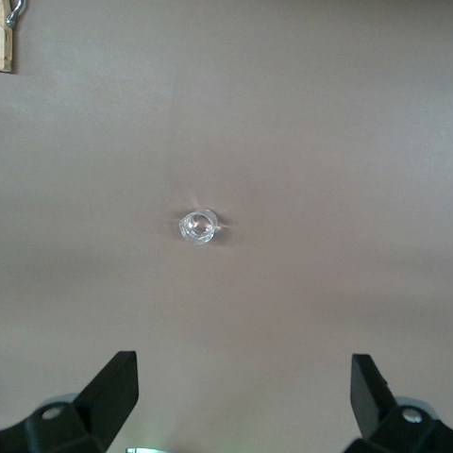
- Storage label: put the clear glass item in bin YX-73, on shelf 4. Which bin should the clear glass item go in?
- Bin YX-73
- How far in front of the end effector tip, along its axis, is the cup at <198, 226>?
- The cup at <198, 226> is 432 millimeters ahead.
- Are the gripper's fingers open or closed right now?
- Open
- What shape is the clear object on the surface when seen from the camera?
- Round, like a ring
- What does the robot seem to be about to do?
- Possibly pick up the small clear object
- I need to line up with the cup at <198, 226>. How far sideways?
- Roughly 102 millimeters to the left.
